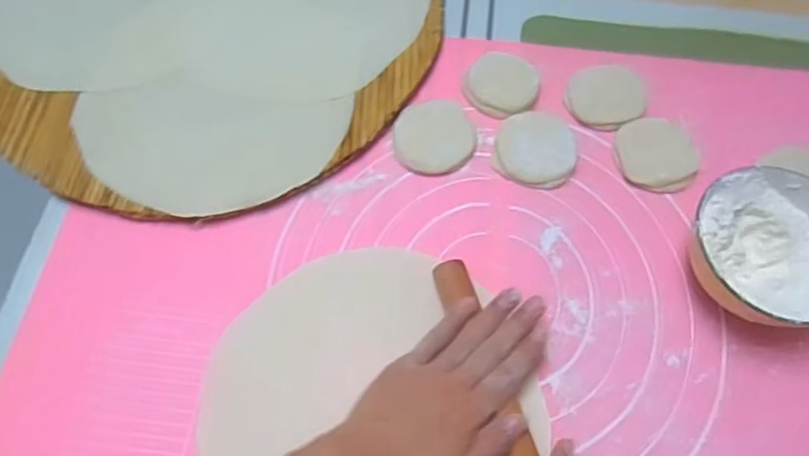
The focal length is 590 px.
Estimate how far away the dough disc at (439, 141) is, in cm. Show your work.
Edges: (392, 137), (477, 137)
True size ≈ 7.3 cm
Size in the image = 477 - 392 = 85 px
Depth = focal length · true size / size in the image = 590 · 7.3 / 85 = 50.7 cm
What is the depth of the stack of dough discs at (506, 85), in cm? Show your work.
Edges: (462, 85), (540, 85)
True size ≈ 7.0 cm
Size in the image = 540 - 462 = 78 px
Depth = focal length · true size / size in the image = 590 · 7.0 / 78 = 52.9 cm
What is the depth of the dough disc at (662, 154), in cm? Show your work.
Edges: (615, 155), (700, 155)
True size ≈ 7.3 cm
Size in the image = 700 - 615 = 85 px
Depth = focal length · true size / size in the image = 590 · 7.3 / 85 = 50.7 cm
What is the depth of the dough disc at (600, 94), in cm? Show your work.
Edges: (563, 97), (647, 97)
True size ≈ 7.5 cm
Size in the image = 647 - 563 = 84 px
Depth = focal length · true size / size in the image = 590 · 7.5 / 84 = 52.7 cm
